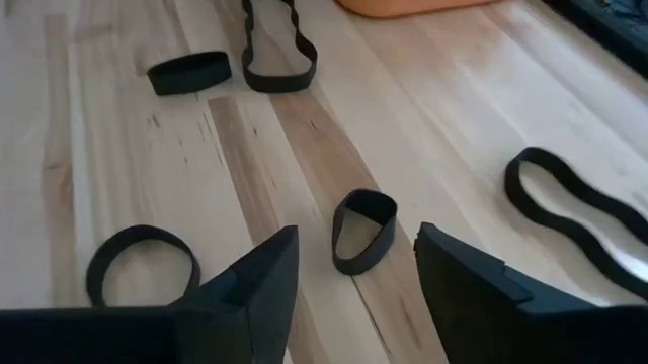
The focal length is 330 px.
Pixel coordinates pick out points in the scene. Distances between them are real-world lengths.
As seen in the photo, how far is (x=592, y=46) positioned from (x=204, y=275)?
17.21 inches

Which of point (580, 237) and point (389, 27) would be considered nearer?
point (580, 237)

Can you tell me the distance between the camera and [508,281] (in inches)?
2.66

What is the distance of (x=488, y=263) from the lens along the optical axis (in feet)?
0.25

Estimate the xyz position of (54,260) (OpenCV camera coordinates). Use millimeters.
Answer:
(-143, 41, 169)

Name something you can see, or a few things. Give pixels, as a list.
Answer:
- flat black ring (142, 265)
- wavy black band (581, 218)
- short black band (187, 74)

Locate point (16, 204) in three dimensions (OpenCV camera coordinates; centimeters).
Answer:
(-17.5, 1.3, 18.2)

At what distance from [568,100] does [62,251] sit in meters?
0.39

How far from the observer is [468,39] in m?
0.33

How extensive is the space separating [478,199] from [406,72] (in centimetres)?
13.2

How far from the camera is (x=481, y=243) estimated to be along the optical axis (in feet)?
0.67

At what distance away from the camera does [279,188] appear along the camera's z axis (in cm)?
20.8

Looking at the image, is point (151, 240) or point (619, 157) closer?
point (151, 240)

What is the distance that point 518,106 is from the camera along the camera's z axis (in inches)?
11.05

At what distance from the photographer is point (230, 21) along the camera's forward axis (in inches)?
11.79

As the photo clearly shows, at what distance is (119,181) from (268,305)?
0.571 ft

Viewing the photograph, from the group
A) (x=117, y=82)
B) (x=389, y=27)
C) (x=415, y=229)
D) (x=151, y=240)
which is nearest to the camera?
(x=151, y=240)

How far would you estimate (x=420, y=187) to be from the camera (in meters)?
0.22
